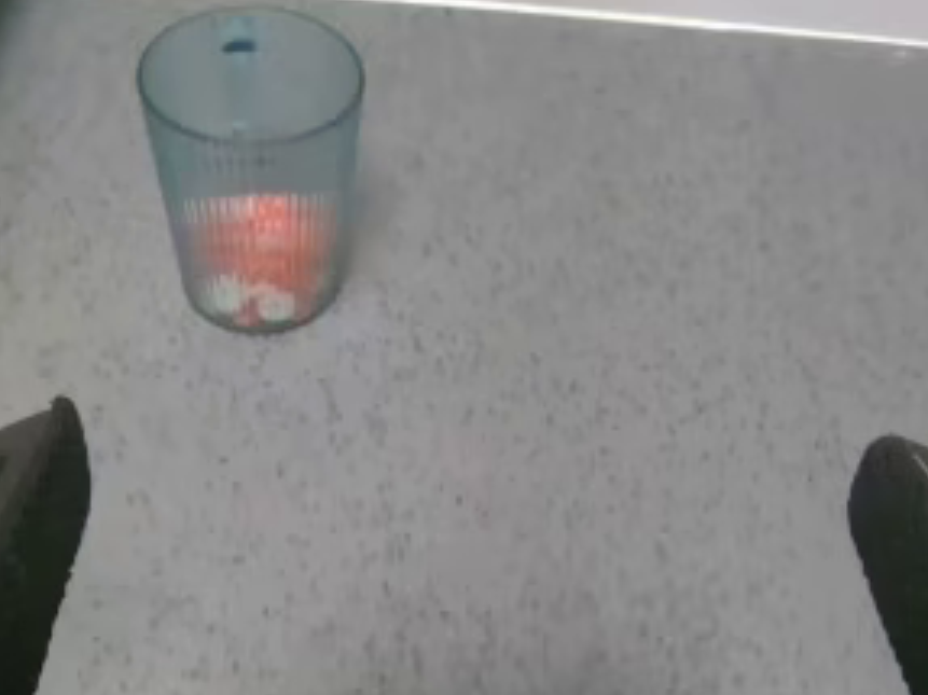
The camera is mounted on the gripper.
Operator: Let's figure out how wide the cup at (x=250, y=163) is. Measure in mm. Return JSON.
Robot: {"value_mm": 74}
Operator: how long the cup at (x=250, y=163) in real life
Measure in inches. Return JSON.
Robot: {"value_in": 5.1}
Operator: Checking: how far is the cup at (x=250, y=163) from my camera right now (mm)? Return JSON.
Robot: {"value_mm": 376}
